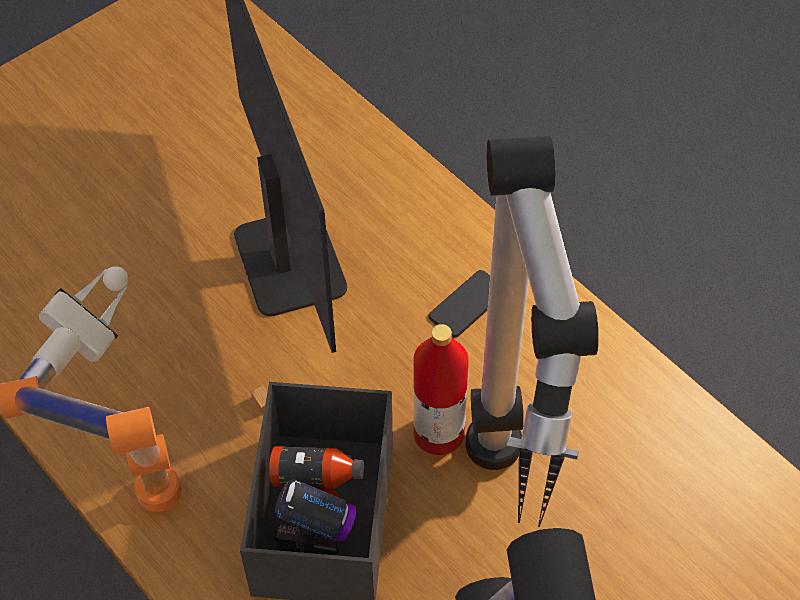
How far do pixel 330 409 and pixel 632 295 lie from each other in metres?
1.36

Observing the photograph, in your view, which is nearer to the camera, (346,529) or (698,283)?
(346,529)

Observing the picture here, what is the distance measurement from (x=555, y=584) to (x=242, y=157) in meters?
1.34

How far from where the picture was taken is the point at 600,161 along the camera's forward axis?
3751 millimetres

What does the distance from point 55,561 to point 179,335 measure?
83.1cm

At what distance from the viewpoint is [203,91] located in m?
2.90

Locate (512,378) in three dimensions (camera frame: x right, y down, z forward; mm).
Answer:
(175, 122, 2195)

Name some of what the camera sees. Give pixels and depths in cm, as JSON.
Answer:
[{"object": "jar", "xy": [315, 510], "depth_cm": 214.3}, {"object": "bottle", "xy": [439, 392], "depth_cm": 224.2}]

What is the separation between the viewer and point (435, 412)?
90.32 inches

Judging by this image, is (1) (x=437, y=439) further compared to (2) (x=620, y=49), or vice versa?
(2) (x=620, y=49)

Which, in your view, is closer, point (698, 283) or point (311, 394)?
point (311, 394)

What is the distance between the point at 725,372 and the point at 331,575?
1.51 meters

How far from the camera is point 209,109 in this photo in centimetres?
287.0

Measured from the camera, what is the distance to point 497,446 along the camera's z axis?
92.99 inches

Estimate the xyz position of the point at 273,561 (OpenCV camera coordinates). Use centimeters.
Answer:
(-19.2, 39.7, 214.6)

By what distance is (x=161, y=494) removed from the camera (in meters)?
2.33

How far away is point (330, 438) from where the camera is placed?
2.42 meters

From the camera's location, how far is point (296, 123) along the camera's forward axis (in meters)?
2.85
